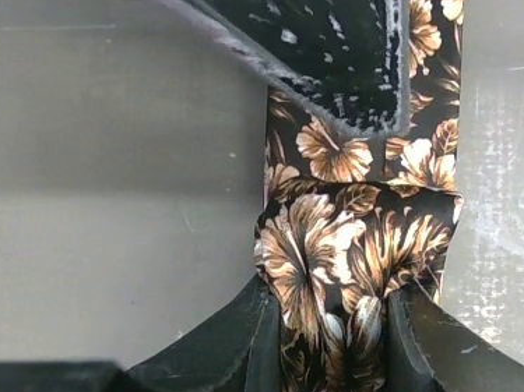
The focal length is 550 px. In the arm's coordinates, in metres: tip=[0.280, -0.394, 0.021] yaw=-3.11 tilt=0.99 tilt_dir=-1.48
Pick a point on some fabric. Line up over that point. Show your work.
Fabric: pixel (348, 233)
Spot straight below the gripper: (336, 270)
Gap right in the image ≈ 0.007 m
Gap up in the image ≈ 0.009 m
Image right, in the arm's axes = (cos(yaw), sin(yaw)) = (cos(-3.11), sin(-3.11)) = (-1.000, -0.032)
Image up, in the arm's axes = (-sin(yaw), cos(yaw)) = (0.032, -1.000)
Move = gap right × image right + gap up × image up = 0.007 × (-1.000, -0.032) + 0.009 × (0.032, -1.000) = (-0.007, -0.009) m
Target = tip + move = (0.280, -0.394) + (-0.007, -0.009) = (0.273, -0.403) m
Distance to move = √((-0.007)² + (-0.009)²) = 0.011 m
Lined up before the move (within 0.02 m)? 0.011 < 0.02, so yes
